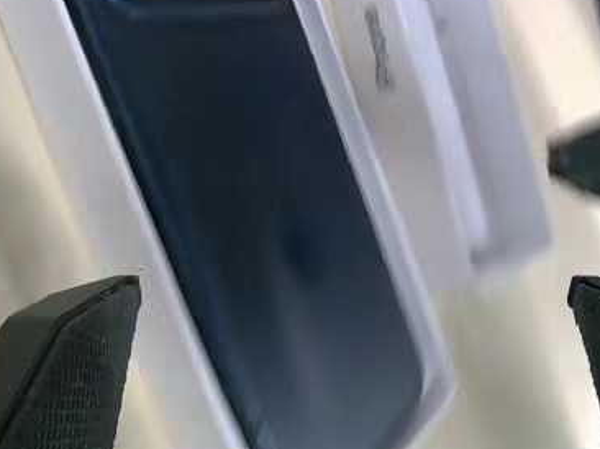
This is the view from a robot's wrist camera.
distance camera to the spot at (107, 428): 9 cm.
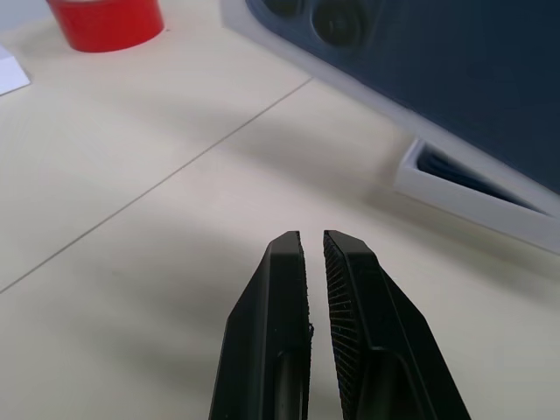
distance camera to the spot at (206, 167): 24 cm.
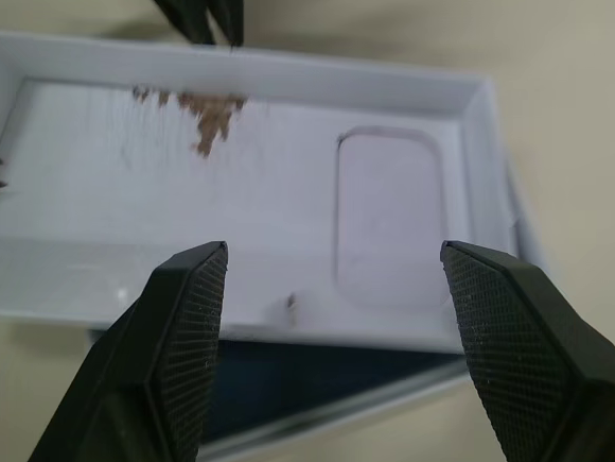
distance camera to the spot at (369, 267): 16 cm.
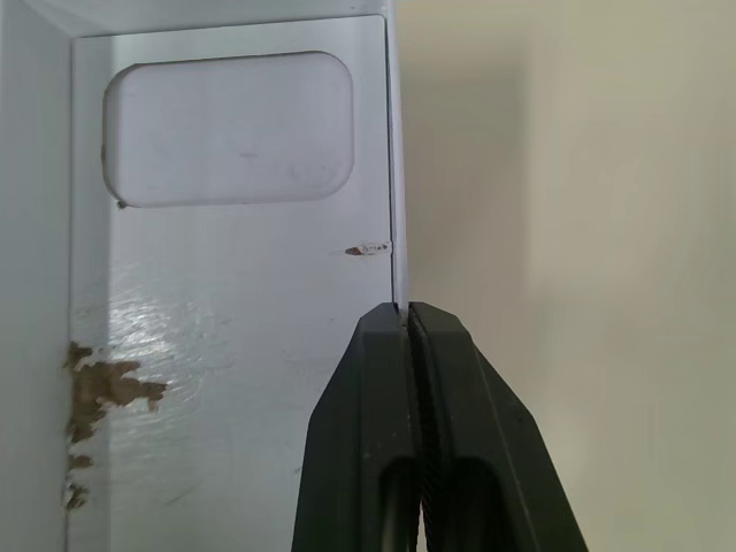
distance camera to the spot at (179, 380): 13 cm.
